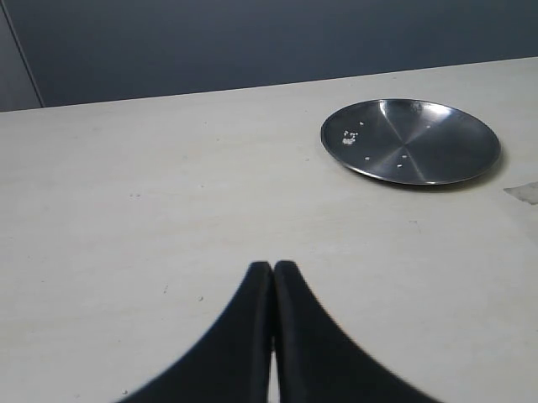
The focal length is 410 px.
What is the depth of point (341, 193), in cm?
42.7
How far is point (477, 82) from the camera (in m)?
0.645
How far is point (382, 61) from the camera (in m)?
0.862
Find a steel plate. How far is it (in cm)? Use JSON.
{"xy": [412, 141], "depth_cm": 49.7}
